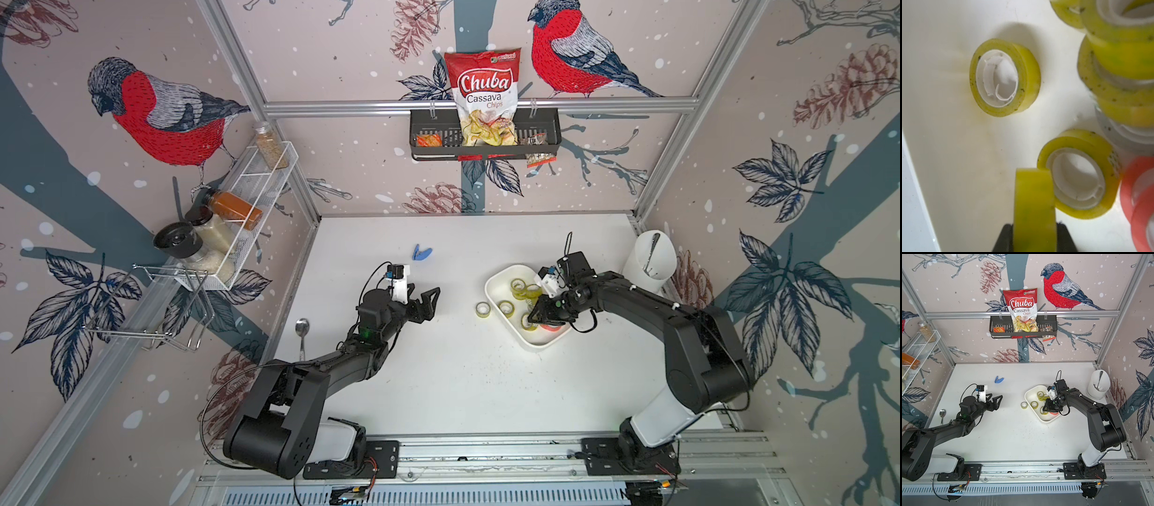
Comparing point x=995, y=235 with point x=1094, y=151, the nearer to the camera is point x=1094, y=151.
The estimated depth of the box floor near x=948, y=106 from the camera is thirteen centimetres.
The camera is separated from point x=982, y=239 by thirteen centimetres.
